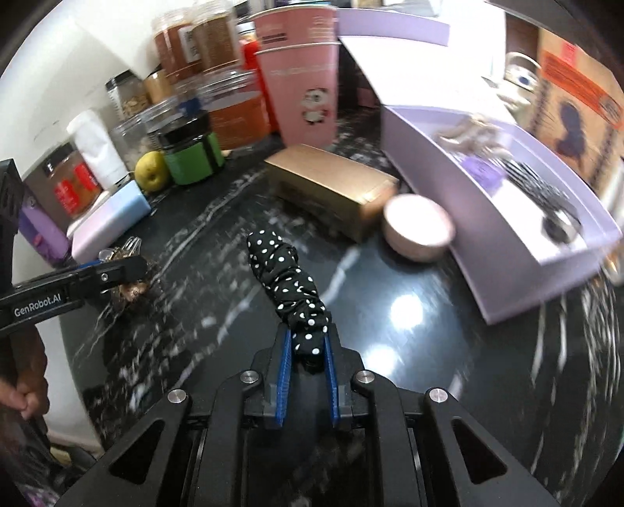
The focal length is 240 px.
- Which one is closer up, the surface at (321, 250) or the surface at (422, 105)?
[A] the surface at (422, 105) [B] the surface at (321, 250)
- B
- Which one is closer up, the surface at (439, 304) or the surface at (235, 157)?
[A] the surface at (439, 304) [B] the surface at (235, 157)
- A
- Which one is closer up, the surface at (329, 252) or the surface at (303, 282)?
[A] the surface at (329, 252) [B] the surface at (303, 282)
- B
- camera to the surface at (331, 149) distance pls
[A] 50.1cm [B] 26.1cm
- B
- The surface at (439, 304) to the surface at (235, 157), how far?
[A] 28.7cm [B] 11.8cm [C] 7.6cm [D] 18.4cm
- A
